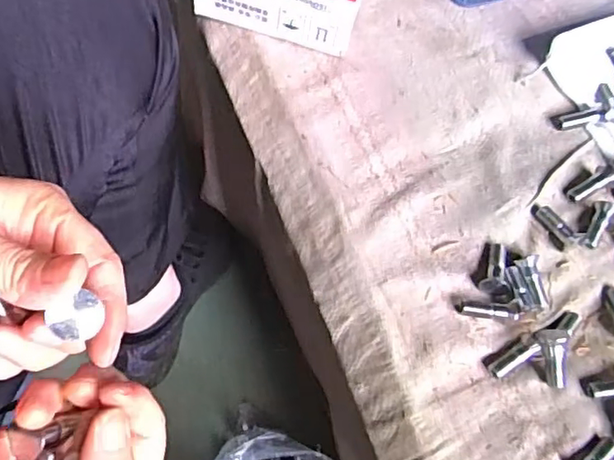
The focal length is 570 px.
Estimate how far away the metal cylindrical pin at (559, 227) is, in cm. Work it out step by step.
Endpoints: (533, 205), (577, 243)
Actual span ≈ 4.2 cm
Apparent span = √((577 − 533)² + (243 − 205)²) = 58 px
Depth = focal length × actual span / apparent span = 570 × 4.2 / 58 = 41.3 cm
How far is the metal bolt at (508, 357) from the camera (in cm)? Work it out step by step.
Endpoints: (488, 371), (538, 342)
Actual span ≈ 3.8 cm
Apparent span = √((538 − 488)² + (371 − 342)²) = 58 px
Depth = focal length × actual span / apparent span = 570 × 3.8 / 58 = 37.3 cm
